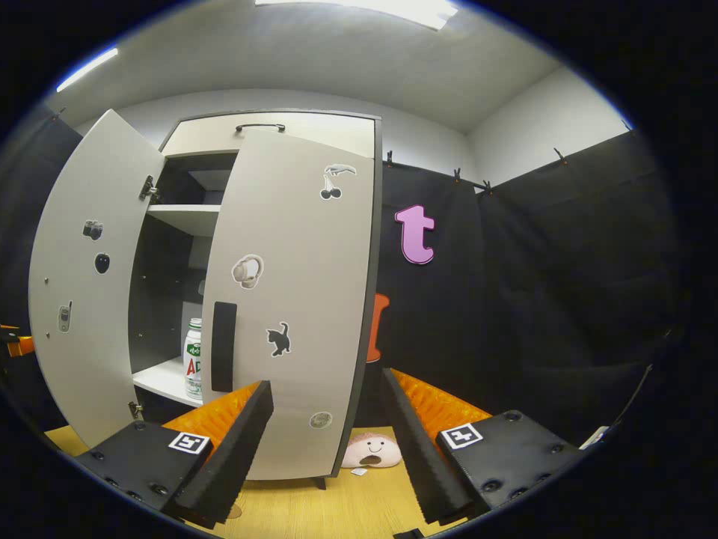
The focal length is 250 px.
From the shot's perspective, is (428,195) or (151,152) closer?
(151,152)

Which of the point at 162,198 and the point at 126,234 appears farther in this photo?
the point at 162,198

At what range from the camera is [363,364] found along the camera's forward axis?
0.439 m

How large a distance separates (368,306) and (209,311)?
0.299 metres

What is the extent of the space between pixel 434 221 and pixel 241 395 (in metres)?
1.150

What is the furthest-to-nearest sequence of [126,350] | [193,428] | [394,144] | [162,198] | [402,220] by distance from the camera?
[394,144] > [402,220] > [162,198] > [126,350] > [193,428]

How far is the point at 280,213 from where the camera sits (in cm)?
42.7

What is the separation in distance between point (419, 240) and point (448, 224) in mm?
216

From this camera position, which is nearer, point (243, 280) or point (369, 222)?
point (243, 280)

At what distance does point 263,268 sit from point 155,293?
1.260 ft

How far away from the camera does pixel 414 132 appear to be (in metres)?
1.995

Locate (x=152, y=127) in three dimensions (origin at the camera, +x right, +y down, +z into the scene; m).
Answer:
(-1.779, -1.538, 1.152)

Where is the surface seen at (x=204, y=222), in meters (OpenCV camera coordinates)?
(-0.401, -0.145, 0.521)

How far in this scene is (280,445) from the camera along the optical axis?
0.365 meters

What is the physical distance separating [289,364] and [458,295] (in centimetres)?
90.1

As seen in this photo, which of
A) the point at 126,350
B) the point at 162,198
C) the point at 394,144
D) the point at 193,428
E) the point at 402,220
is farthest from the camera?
the point at 394,144

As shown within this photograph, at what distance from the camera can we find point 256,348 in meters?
0.387

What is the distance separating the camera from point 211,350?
0.339 m

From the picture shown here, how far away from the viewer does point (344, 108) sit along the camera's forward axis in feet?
6.180

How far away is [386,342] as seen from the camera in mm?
948

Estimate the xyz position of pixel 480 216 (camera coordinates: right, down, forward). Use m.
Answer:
(0.692, -0.331, 1.186)

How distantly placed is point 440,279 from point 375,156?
72.3 centimetres

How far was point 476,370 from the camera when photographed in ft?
3.347
